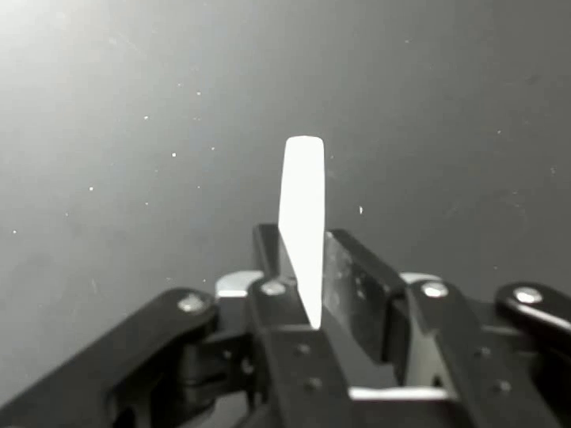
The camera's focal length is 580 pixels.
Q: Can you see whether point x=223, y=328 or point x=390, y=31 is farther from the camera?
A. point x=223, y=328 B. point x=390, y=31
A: B
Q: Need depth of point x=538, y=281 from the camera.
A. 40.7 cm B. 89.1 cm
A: A
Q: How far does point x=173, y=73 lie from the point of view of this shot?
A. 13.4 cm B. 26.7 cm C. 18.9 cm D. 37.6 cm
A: D
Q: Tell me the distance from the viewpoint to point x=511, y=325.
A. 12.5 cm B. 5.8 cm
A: A
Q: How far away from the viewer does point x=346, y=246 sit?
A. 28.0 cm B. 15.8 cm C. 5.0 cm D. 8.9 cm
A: B
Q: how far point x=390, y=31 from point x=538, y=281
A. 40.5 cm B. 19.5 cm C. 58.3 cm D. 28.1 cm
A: B
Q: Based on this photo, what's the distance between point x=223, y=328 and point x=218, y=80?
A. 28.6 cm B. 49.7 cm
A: A
